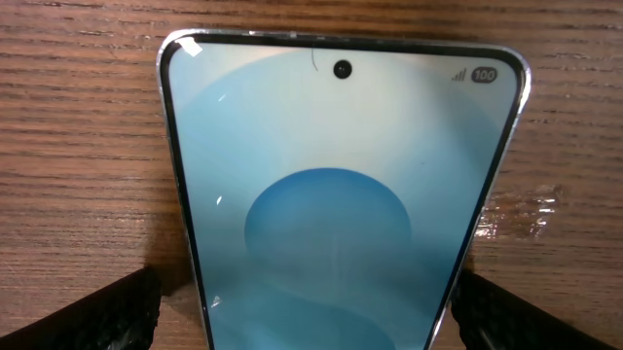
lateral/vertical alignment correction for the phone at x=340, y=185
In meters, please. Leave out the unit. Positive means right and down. [0.007, -0.039]
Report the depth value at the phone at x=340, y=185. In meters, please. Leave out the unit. 0.070
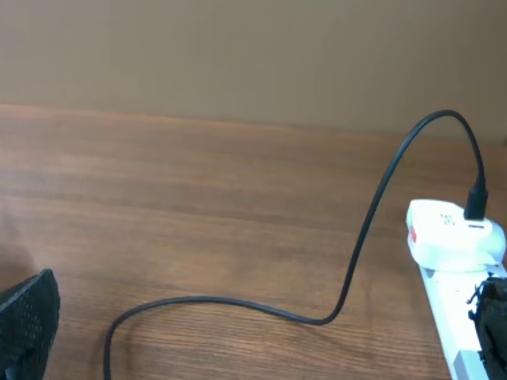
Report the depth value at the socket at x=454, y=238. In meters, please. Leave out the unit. 0.331
